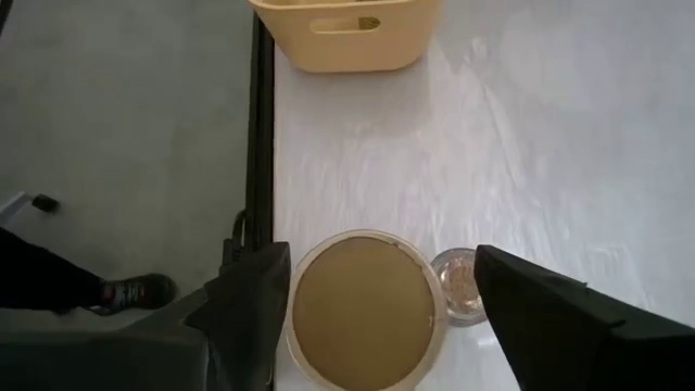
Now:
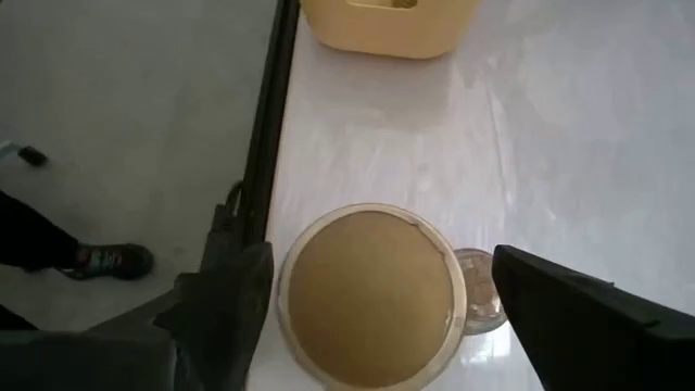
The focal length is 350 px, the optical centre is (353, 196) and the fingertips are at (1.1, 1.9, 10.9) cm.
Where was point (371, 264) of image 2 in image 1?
[361, 284]
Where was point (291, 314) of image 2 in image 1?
[297, 337]
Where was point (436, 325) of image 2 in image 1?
[421, 329]
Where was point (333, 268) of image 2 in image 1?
[330, 292]
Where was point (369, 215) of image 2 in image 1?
[356, 241]
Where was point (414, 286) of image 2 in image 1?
[399, 298]
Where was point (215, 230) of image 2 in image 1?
[226, 263]
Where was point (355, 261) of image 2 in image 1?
[347, 283]
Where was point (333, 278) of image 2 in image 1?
[331, 300]
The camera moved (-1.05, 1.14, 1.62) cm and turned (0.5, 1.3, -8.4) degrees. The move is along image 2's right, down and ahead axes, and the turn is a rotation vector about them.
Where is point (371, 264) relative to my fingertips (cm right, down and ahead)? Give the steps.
Same point in image 1: (361, 284)
Lens distortion: small
Corrected for the turn = (361, 284) rotated by (-0.5, -1.3, 8.4) degrees = (340, 287)
Disparity in x = 340 - 371 = -31 px
Pixels from centre = 340 - 353 = -13 px
Depth = (focal length × move right - pixels from centre × move ahead) / disparity = (350 × (-1.05) - (-13) × 1.62) / (-31) = (-367.5 - (-21.06)) / (-31) = -346.44 / (-31) = 11.2 cm
Right of the camera = (x - centre x) × depth / focal length = (371 - 353) × 11.2 / 350 = 0.6 cm
Down from the camera = (y - centre y) × depth / focal length = (264 - 196) × 11.2 / 350 = 2.2 cm
Offset = (right, down, depth) - fingertips = (0.6, 2.2, 11.2) - (1.1, 1.9, 10.9) = (-0.5, 0.3, 0.3) cm
If I closed now, would that point be between the fingertips? yes
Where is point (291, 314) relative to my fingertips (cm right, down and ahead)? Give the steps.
Same point in image 1: (297, 337)
Lens distortion: small
Corrected for the turn = (297, 337) rotated by (-0.5, -1.3, 8.4) degrees = (268, 331)
Disparity in x = 268 - 291 = -23 px
Pixels from centre = 268 - 353 = -85 px
Depth = (focal length × move right - pixels from centre × move ahead) / disparity = (350 × (-1.05) - (-85) × 1.62) / (-23) = (-367.5 - (-137.7)) / (-23) = -229.8 / (-23) = 10.0 cm
Right of the camera = (x - centre x) × depth / focal length = (291 - 353) × 10.0 / 350 = -1.8 cm
Down from the camera = (y - centre y) × depth / focal length = (314 - 196) × 10.0 / 350 = 3.4 cm
Offset = (right, down, depth) - fingertips = (-1.8, 3.4, 10.0) - (1.1, 1.9, 10.9) = (-2.9, 1.5, -0.9) cm
If I closed now, would that point be between the fingertips? maybe
